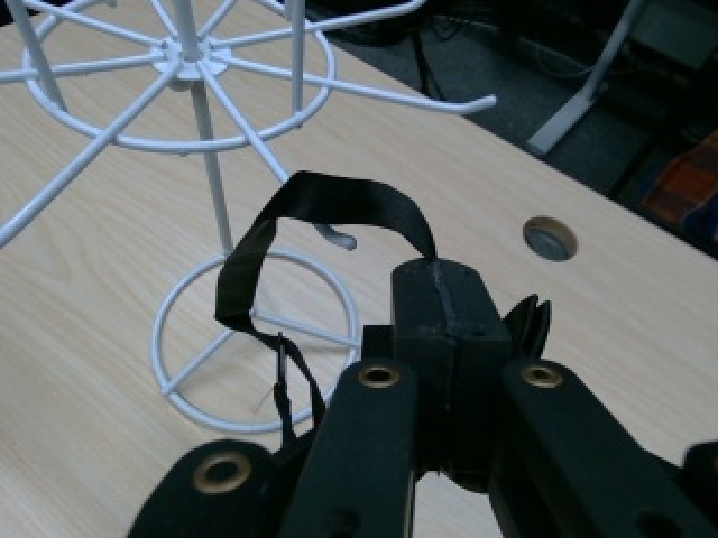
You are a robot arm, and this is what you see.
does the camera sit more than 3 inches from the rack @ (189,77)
yes
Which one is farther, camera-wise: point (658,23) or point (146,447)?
Point (658,23) is farther.
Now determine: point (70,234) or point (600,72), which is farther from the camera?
Point (600,72) sits farther back.
